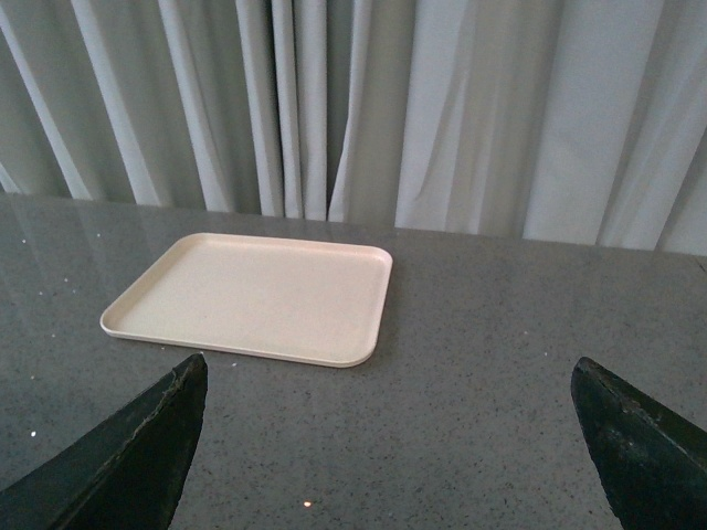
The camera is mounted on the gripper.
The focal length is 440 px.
Q1. Tell me how far into the scene the spot at (11, 319) sits, measured from the camera. [m] Format: JSON
A1. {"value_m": 0.487}

Q2. Could you estimate how much farther the spot at (64, 20) is from the camera than the spot at (124, 339) in m? Format: JSON
A2. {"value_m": 0.161}

Q3. From the camera, how far is the spot at (568, 288) in m? Format: JSON
A3. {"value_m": 0.542}

Q4. Compute the depth of the spot at (301, 253) in camera coordinates. [m] Format: JSON
A4. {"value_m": 0.615}

Q5. Any idea how far the spot at (182, 75) is from the spot at (124, 339) in m? Format: JSON
A5. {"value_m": 0.371}

Q6. distance from camera to the spot at (182, 75) in m? Format: JSON
A6. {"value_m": 0.603}

Q7. What's the range from the camera to the spot at (175, 81) in m? Format: JSON
A7. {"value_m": 0.640}

